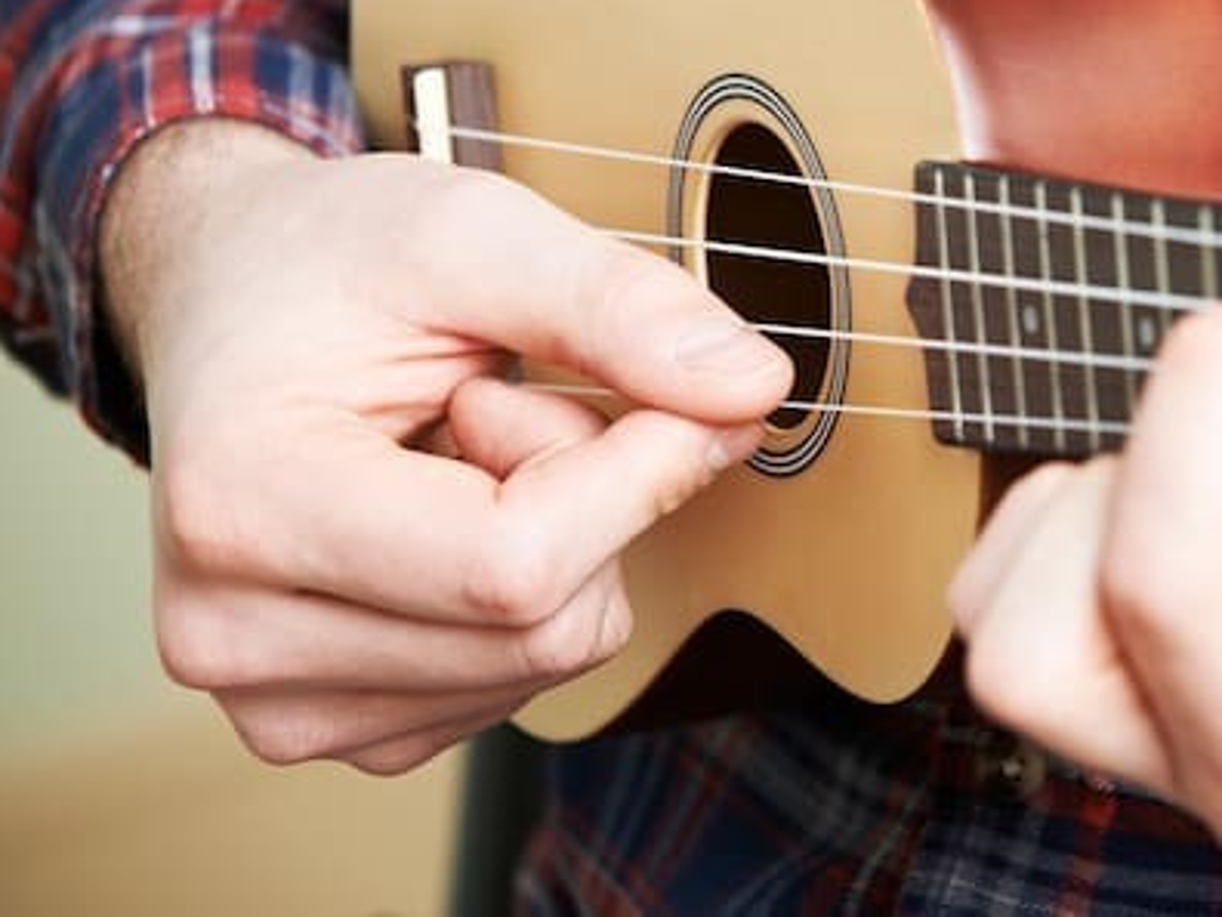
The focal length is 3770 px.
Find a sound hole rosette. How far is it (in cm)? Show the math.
Location: (779, 257)
Opposite edges: (723, 75), (822, 452)
Size in pixels = √((822 − 723)² + (452 − 75)²) = 390 px
Real size ≈ 6.8 cm
Depth = focal length × real size / size in pixels = 3770 × 6.8 / 390 = 65.7 cm
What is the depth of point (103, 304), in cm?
78.6
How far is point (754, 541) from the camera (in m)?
0.67
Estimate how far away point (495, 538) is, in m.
0.61
